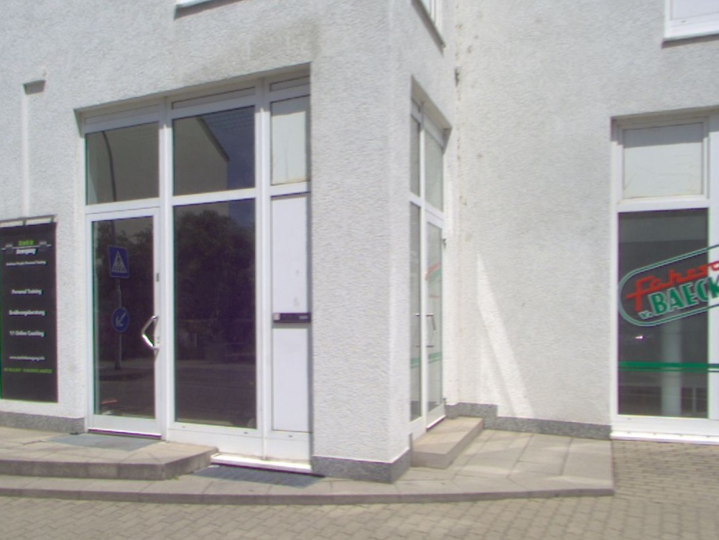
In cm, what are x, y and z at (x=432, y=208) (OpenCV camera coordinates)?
(80, -66, 824)

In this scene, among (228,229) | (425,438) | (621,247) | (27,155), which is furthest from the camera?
(228,229)

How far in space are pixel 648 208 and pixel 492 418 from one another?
2746 millimetres

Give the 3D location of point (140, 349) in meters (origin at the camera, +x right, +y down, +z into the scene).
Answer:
(-4.78, 1.65, 14.86)

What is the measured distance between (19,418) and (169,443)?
202cm

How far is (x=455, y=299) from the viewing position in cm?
816

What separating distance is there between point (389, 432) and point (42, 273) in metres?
4.06

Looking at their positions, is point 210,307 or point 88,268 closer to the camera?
point 88,268

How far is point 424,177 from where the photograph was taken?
280 inches

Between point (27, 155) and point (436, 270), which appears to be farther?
point (436, 270)

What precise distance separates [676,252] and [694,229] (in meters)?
0.29

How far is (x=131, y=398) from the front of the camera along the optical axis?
31.5 ft

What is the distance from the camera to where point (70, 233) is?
277 inches

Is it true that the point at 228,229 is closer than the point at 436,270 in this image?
No

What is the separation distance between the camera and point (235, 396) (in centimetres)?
856

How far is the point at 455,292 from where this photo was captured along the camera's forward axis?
8184 mm

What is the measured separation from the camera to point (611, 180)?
799cm

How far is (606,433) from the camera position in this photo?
7782 mm

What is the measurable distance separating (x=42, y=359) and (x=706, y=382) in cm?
695

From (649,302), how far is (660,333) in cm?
34

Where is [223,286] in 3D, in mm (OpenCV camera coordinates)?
(-2766, 321, 14086)

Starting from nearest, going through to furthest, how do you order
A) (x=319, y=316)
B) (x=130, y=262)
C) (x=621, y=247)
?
(x=319, y=316)
(x=621, y=247)
(x=130, y=262)

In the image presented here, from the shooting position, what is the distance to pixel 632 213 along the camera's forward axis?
8.01m
